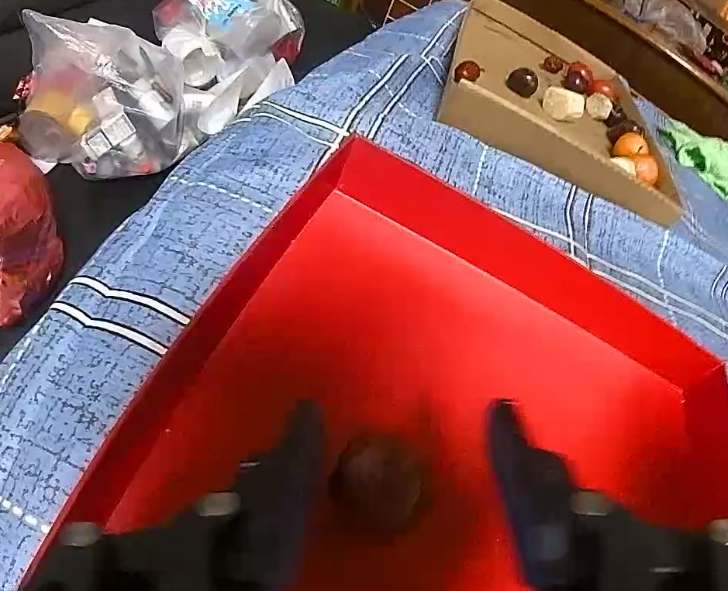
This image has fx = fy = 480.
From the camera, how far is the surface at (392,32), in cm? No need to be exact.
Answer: 40 cm.
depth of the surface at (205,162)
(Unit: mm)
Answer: 221 mm.
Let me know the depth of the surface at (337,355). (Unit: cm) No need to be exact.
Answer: 17 cm.
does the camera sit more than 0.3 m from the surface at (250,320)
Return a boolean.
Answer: False
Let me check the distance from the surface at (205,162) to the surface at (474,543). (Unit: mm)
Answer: 205 mm.
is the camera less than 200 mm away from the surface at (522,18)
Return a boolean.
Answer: False
